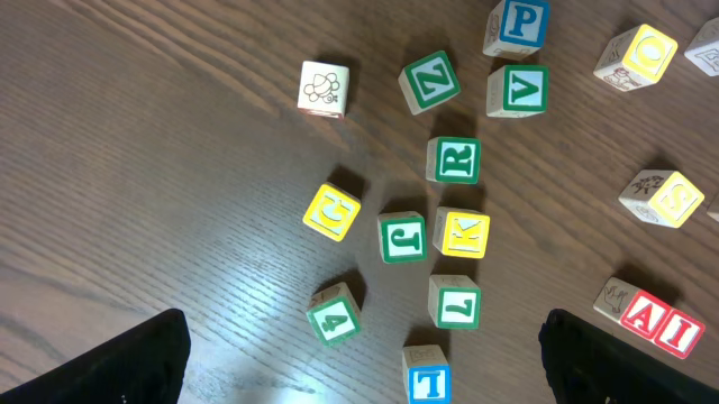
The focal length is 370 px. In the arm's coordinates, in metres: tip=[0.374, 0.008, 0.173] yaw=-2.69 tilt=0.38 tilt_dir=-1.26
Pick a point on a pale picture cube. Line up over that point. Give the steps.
Pale picture cube: at (660, 196)
Spot straight below the gripper: (347, 234)
Offset right in the picture ≈ 0.216 m
Offset up in the picture ≈ 0.028 m
Picture right, in the arm's axes = (cos(yaw), sin(yaw)) = (cos(-2.69), sin(-2.69)) = (-0.900, -0.436)
Picture up, in the arm's axes = (-sin(yaw), cos(yaw)) = (0.436, -0.900)
Move = offset right × picture right + offset up × picture up = 0.216 × (-0.900, -0.436) + 0.028 × (0.436, -0.900) = (-0.182, -0.119) m
Goal = tip + move = (0.374, 0.008) + (-0.182, -0.119) = (0.192, -0.111) m
Distance to move = √((-0.182)² + (-0.119)²) = 0.217 m
Lined up before the move (within 0.02 m)? 0.217 ≥ 0.02, so no
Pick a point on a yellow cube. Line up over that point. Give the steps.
Yellow cube: at (333, 209)
Spot straight below the gripper: (347, 234)
Offset right in the picture ≈ -0.010 m
Offset up in the picture ≈ 0.017 m
Picture right, in the arm's axes = (cos(yaw), sin(yaw)) = (cos(-2.69), sin(-2.69)) = (-0.900, -0.436)
Picture up, in the arm's axes = (-sin(yaw), cos(yaw)) = (0.436, -0.900)
Move = offset right × picture right + offset up × picture up = -0.010 × (-0.900, -0.436) + 0.017 × (0.436, -0.900) = (0.016, -0.011) m
Goal = tip + move = (0.374, 0.008) + (0.016, -0.011) = (0.390, -0.003) m
Distance to move = √(0.016² + (-0.011)²) = 0.019 m
Lined up before the move (within 0.02 m)? 0.019 < 0.02, so yes
